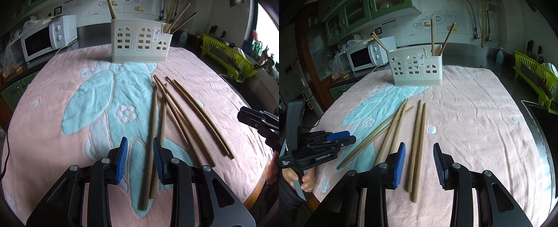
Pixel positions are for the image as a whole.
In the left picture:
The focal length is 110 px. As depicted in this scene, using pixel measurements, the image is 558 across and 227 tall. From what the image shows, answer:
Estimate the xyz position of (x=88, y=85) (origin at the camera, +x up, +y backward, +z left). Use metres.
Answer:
(0.063, -0.223, 0.121)

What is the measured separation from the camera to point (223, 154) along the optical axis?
0.485 ft

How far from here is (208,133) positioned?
177 millimetres

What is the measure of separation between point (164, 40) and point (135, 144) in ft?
1.038

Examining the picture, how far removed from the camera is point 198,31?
30.94 inches

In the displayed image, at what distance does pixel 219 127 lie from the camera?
0.188 metres

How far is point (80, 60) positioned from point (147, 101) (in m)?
0.304

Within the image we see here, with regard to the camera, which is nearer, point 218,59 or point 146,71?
point 146,71

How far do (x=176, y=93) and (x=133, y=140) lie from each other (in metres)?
0.151

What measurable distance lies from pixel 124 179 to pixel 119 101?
139mm

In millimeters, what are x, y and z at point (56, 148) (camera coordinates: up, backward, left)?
(-56, -123, 130)

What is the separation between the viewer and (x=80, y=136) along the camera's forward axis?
0.476 ft

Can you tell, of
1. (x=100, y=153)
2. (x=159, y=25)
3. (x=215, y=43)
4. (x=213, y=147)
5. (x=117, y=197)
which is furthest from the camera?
(x=215, y=43)

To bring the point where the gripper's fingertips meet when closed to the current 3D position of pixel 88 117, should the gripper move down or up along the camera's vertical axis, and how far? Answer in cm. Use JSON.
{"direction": "up", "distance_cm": 2.7}

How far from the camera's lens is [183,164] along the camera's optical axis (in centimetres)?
7.1

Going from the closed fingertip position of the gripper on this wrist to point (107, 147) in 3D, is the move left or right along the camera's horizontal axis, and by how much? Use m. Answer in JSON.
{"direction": "left", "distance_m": 0.048}

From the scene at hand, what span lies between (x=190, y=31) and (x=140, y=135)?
3.903 ft

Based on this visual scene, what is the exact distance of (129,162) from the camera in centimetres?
13.4

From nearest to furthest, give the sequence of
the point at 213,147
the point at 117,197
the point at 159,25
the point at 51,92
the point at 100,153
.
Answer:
1. the point at 117,197
2. the point at 100,153
3. the point at 213,147
4. the point at 51,92
5. the point at 159,25

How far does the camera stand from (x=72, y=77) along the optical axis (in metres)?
0.240

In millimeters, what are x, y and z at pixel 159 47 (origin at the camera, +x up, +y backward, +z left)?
(210, -298, -59)

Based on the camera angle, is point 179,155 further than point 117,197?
Yes

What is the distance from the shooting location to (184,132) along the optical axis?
170mm

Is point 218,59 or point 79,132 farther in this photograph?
point 218,59

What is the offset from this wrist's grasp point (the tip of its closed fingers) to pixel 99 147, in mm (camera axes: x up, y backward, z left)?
(-15, -10, 59)

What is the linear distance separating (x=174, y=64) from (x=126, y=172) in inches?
14.60

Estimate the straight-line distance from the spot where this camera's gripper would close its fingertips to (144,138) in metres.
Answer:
0.030
